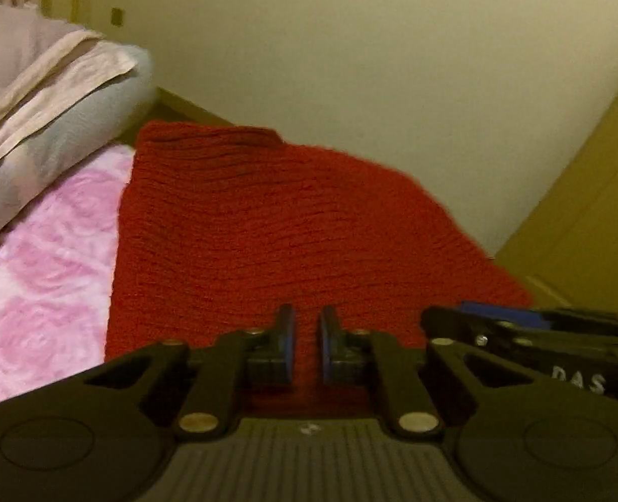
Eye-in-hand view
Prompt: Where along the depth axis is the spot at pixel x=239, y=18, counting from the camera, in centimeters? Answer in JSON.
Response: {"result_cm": 113.2}

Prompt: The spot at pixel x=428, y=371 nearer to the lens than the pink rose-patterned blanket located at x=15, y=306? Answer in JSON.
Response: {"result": true}

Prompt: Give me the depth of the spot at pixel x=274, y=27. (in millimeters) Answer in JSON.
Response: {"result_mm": 1114}

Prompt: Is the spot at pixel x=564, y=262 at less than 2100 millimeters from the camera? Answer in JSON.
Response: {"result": true}

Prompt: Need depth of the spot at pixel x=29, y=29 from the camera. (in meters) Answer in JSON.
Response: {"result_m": 0.433}

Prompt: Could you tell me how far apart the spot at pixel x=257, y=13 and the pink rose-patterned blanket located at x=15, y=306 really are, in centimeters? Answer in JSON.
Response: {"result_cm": 115.8}

